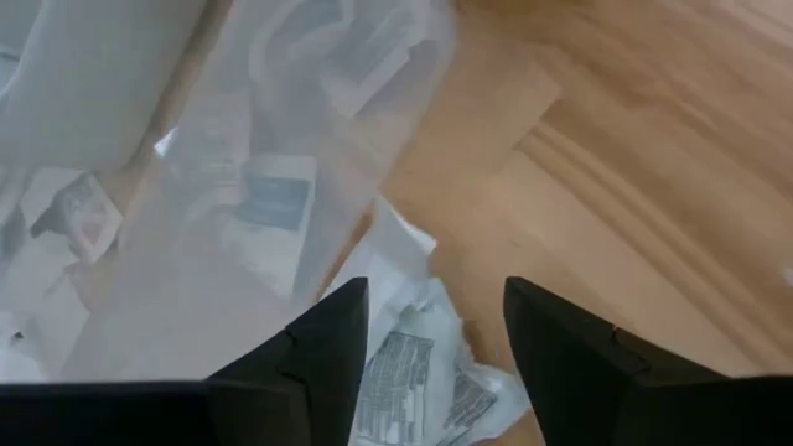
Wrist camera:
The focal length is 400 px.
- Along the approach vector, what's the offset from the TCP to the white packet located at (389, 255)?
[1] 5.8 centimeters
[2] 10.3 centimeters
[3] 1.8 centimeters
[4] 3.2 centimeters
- [4] 3.2 centimeters
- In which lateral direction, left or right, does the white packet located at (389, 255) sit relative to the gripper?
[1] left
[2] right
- [1] left
